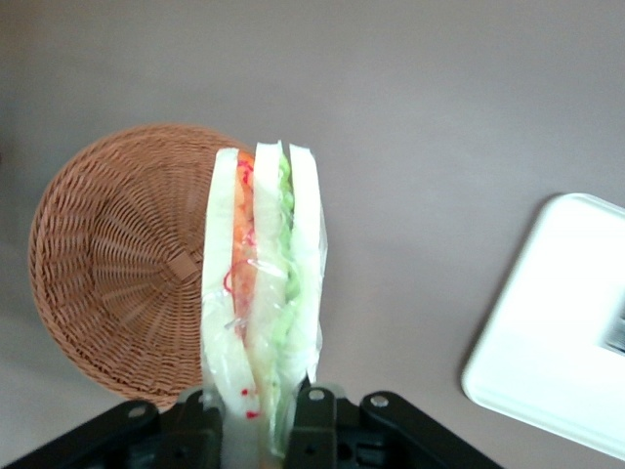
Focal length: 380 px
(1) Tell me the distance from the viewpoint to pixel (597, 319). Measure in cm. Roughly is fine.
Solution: I'd say 43cm.
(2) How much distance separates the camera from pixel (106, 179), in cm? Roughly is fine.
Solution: Its depth is about 39cm.
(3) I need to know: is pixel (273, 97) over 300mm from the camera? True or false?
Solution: true
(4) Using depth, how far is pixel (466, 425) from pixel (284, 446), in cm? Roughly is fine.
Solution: I get 42cm.
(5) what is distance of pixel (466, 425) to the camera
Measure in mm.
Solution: Roughly 459mm from the viewpoint.
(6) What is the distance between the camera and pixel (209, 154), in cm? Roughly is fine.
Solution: It's about 37cm away.
